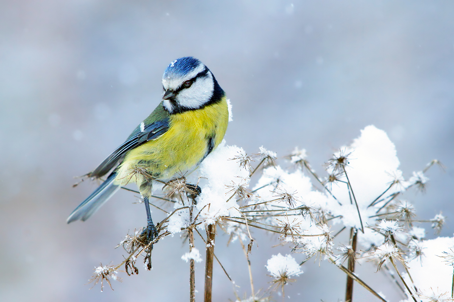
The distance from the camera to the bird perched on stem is two hundred thirty-five millimetres.
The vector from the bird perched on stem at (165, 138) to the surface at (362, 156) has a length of ninety-four millimetres.
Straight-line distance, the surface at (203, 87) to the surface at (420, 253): one hundred twenty-six millimetres.
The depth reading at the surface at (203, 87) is two hundred forty millimetres.
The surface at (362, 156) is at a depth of two hundred ten millimetres.
